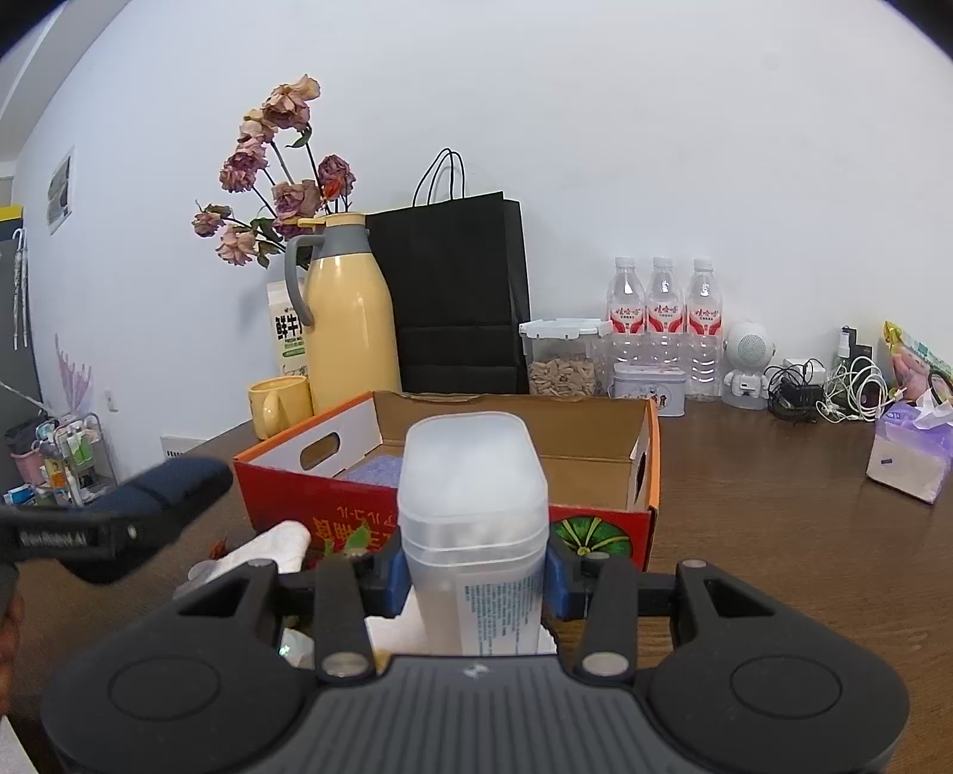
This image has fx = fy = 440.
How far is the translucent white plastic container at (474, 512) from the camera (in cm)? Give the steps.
Physical size: about 3.6 cm
Edge pixels: (401, 536), (548, 531)
Size in pixels = sqrt((548 - 401)^2 + (536 - 531)^2) = 147 px
Distance from the camera = focal length * physical size / size in pixels = 440 * 3.6 / 147 = 10.8 cm
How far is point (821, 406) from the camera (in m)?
0.538
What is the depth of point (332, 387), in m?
0.597
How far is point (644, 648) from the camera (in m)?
0.206
